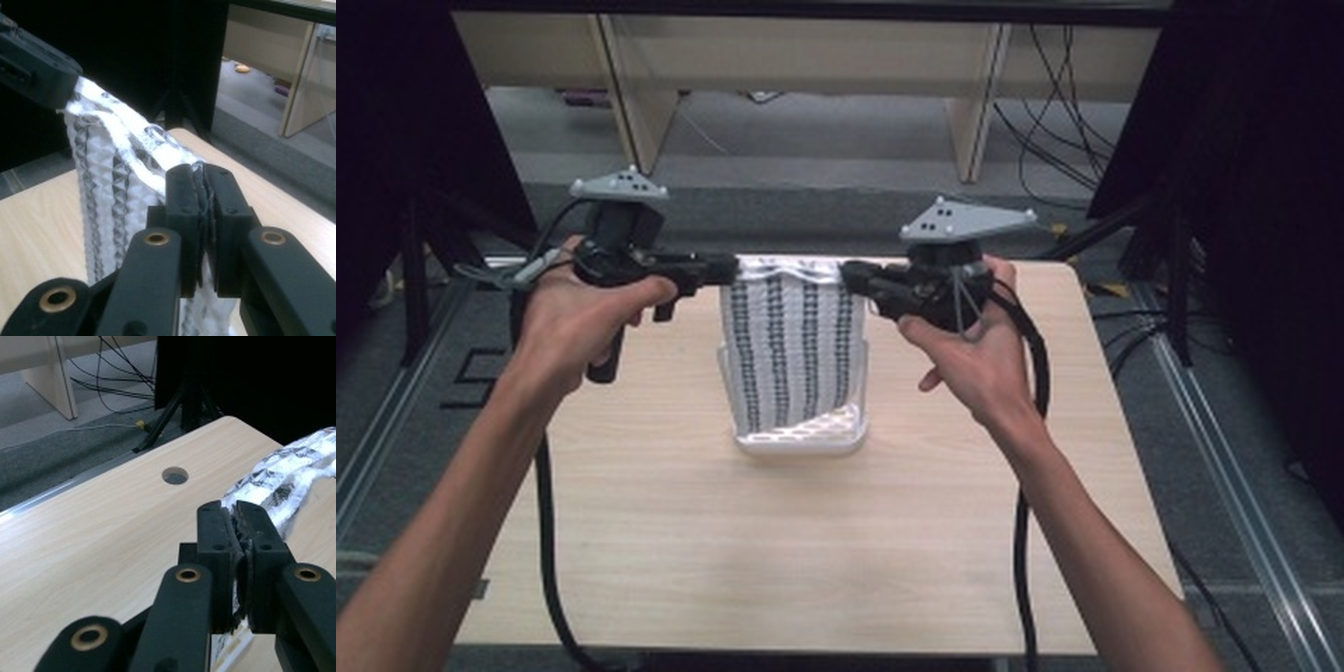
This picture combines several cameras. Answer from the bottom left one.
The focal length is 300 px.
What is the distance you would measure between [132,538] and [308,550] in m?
0.276

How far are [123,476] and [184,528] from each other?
6.13 inches

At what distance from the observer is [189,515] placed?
1.642ft

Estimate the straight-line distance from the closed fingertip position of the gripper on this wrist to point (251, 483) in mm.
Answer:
34

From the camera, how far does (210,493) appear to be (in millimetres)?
536

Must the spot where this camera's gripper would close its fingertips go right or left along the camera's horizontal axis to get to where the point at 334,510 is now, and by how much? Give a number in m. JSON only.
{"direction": "right", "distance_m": 0.275}

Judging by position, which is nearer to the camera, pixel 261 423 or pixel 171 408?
pixel 261 423

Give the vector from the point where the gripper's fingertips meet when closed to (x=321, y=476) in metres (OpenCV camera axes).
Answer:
(0.057, -0.021, 0.041)

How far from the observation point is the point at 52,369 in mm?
1626

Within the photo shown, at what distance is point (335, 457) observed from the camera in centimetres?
15.0

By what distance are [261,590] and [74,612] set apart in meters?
0.366

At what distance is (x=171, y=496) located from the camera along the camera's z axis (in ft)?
1.733

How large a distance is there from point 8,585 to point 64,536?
0.094 metres

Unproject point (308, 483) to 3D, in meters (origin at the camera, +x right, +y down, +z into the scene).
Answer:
(0.072, -0.010, 0.148)

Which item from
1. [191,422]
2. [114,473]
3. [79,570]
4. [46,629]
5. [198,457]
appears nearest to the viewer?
[46,629]

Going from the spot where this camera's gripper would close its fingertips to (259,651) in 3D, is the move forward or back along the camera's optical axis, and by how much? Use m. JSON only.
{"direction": "forward", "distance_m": 0.248}

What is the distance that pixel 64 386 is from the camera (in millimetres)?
1638

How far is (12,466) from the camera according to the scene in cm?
151.4

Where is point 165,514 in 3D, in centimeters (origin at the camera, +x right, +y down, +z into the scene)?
(-0.2, 1.7, 50.0)

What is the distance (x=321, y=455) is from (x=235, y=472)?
1.411ft

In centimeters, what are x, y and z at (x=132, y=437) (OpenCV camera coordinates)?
(-19.0, -36.7, 170.4)

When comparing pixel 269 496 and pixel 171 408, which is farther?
pixel 171 408

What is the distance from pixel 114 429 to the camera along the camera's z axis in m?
1.749

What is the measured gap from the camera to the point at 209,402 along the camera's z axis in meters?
1.530

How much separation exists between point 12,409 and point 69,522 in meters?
1.640

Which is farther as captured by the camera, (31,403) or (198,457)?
(31,403)

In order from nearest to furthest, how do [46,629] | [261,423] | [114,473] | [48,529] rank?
1. [46,629]
2. [48,529]
3. [114,473]
4. [261,423]
